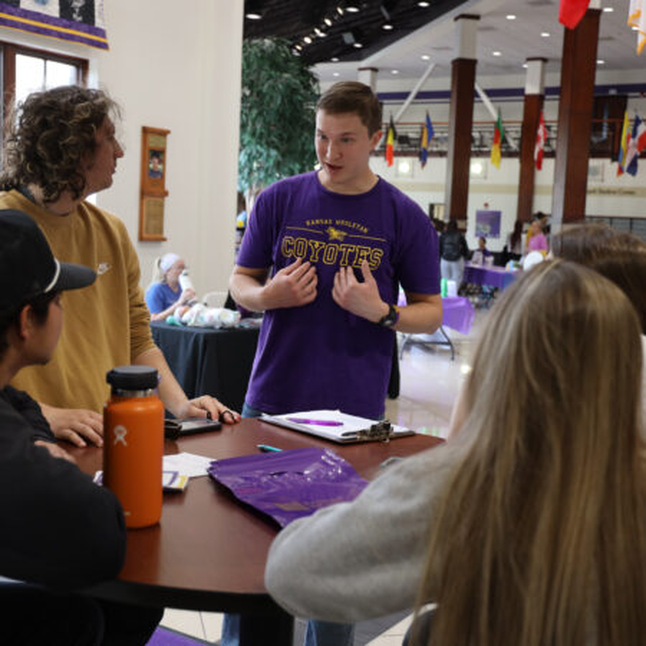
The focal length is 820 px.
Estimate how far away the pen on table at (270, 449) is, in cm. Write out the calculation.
Edges: (257, 445), (283, 450)
True size across the view ≈ 5.4 cm
Apparent size = √((283 - 257)² + (450 - 445)²) = 26 px
Depth = focal length × true size / apparent size = 820 × 5.4 / 26 = 170.3 cm
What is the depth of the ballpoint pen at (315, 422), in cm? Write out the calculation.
Edges: (288, 420), (343, 424)
True size across the view ≈ 13.0 cm
Apparent size = √((343 - 288)² + (424 - 420)²) = 55 px
Depth = focal length × true size / apparent size = 820 × 13.0 / 55 = 193.8 cm
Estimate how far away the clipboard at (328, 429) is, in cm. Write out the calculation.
Edges: (261, 416), (414, 433)
True size across the view ≈ 35.6 cm
Apparent size = √((414 - 261)² + (433 - 416)²) = 154 px
Depth = focal length × true size / apparent size = 820 × 35.6 / 154 = 189.6 cm
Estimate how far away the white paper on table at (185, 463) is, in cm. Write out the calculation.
Edges: (162, 458), (208, 468)
True size across the view ≈ 9.1 cm
Apparent size = √((208 - 162)² + (468 - 458)²) = 47 px
Depth = focal length × true size / apparent size = 820 × 9.1 / 47 = 158.8 cm
